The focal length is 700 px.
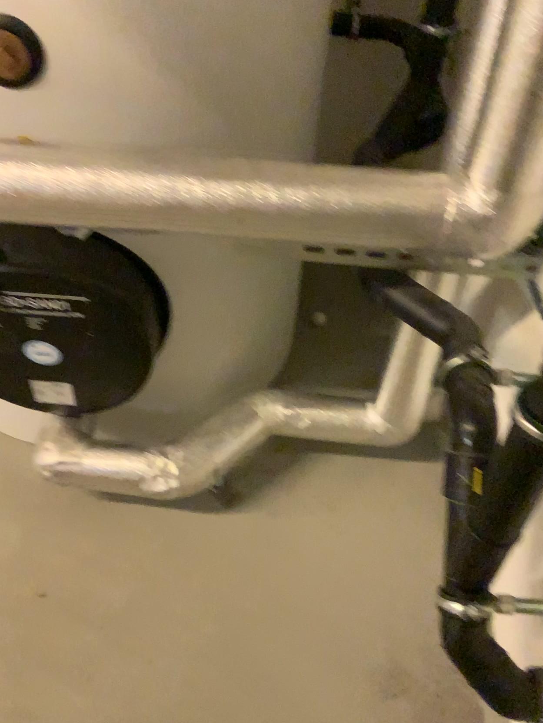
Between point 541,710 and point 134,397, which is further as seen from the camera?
point 134,397

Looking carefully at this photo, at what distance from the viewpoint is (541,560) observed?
1030 millimetres

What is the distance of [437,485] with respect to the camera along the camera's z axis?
5.28ft

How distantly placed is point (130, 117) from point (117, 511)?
2.69 feet

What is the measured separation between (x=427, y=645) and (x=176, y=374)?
0.74 metres

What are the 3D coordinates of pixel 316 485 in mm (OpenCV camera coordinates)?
(102, 280, 1580)

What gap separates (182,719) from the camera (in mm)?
1209

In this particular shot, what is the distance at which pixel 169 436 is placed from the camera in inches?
61.6

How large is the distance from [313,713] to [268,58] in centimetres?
112

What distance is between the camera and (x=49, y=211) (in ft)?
3.13

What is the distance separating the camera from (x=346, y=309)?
2013 mm

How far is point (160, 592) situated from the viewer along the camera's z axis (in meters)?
1.36

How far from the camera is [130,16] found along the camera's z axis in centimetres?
97

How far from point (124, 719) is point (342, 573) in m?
0.49

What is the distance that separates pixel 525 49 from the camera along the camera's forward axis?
776 mm

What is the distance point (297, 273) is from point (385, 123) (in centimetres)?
46

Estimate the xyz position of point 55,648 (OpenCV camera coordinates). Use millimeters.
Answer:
(-391, 521, 1277)

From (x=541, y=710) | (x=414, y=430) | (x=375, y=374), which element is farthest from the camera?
(x=375, y=374)

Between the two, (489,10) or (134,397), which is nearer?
(489,10)

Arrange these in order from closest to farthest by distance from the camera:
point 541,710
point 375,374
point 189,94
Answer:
point 541,710 < point 189,94 < point 375,374

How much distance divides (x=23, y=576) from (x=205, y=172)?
2.96ft

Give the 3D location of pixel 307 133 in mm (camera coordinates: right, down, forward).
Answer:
(68, -438, 1322)

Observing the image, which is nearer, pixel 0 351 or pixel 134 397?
pixel 0 351
